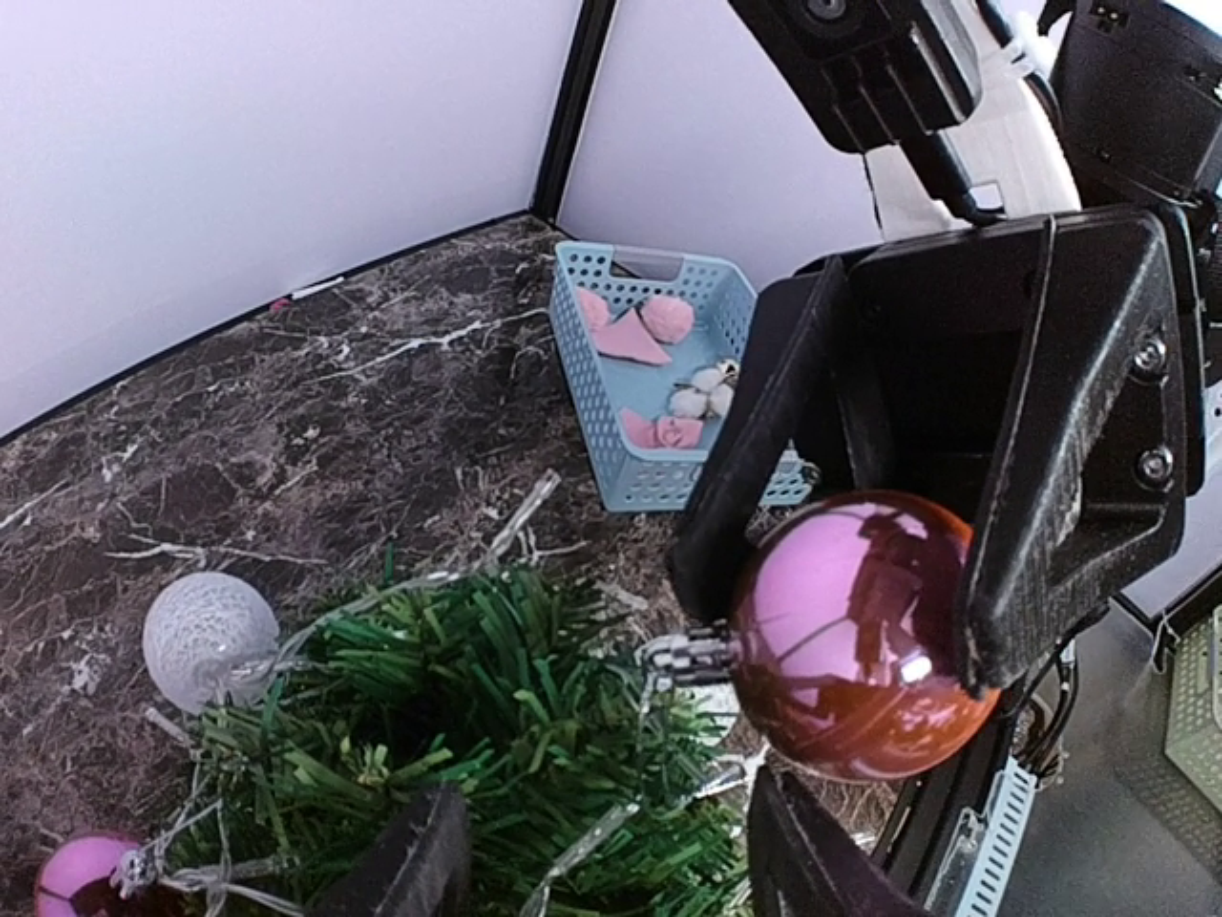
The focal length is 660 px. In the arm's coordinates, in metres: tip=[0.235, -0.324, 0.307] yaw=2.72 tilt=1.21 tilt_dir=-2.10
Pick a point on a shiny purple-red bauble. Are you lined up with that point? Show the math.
Shiny purple-red bauble: pixel (846, 682)
Where the gripper would land, going straight down: (562, 848)
Offset right in the image: about 0.026 m
Offset up in the image: about 0.010 m
Image right, in the arm's axes = (cos(yaw), sin(yaw)) = (cos(2.72), sin(2.72)) = (-0.912, 0.409)
Image up, in the arm's axes = (-sin(yaw), cos(yaw)) = (-0.409, -0.912)
Move = offset right * image right + offset up * image up = 0.026 * (-0.912, 0.409) + 0.010 * (-0.409, -0.912) = (-0.028, 0.002) m
New position = tip + move = (0.235, -0.324) + (-0.028, 0.002) = (0.207, -0.322) m
Length of the move = sqrt((-0.028)^2 + 0.002^2) = 0.028 m
Lined up (within 0.02 m)? 0.028 >= 0.02, so no
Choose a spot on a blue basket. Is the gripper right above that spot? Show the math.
Blue basket: pixel (638, 478)
Where the gripper would land, going straight down: (562, 848)
Offset right in the image: about 0.095 m
Offset up in the image: about 0.308 m
Image right, in the arm's axes = (cos(yaw), sin(yaw)) = (cos(2.72), sin(2.72)) = (-0.912, 0.409)
Image up, in the arm's axes = (-sin(yaw), cos(yaw)) = (-0.409, -0.912)
Move = offset right * image right + offset up * image up = 0.095 * (-0.912, 0.409) + 0.308 * (-0.409, -0.912) = (-0.213, -0.242) m
New position = tip + move = (0.235, -0.324) + (-0.213, -0.242) = (0.022, -0.566) m
Length of the move = sqrt((-0.213)^2 + (-0.242)^2) = 0.322 m
Lined up (within 0.02 m)? 0.322 >= 0.02, so no
